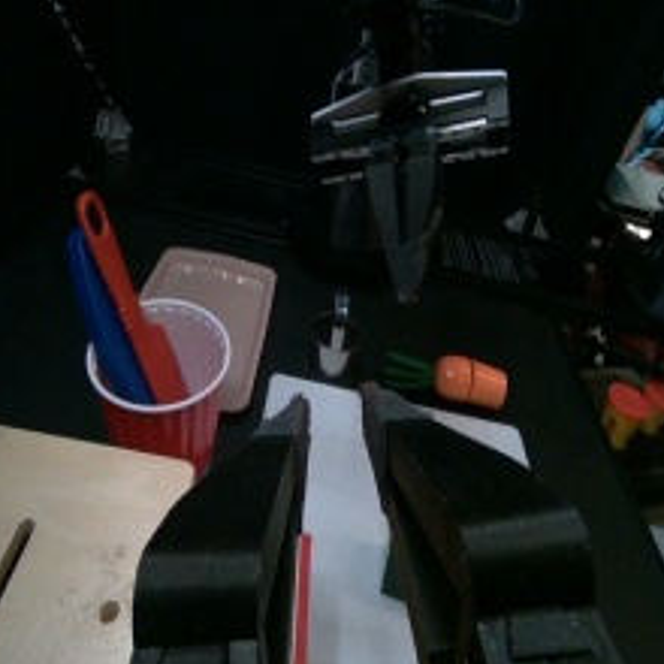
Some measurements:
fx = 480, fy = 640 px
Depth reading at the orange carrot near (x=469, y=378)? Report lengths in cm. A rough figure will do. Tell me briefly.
That's 47 centimetres.
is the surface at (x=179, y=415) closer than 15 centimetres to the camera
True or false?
false
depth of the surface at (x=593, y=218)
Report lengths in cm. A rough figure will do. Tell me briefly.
Its depth is about 75 centimetres.
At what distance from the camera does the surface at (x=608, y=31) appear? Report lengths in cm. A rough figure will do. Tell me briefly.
Somewhere near 65 centimetres.
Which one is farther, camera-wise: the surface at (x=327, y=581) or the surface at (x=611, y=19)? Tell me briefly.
I think the surface at (x=611, y=19).
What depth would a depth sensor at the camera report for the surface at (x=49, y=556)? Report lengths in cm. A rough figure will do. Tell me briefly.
Its depth is about 21 centimetres.
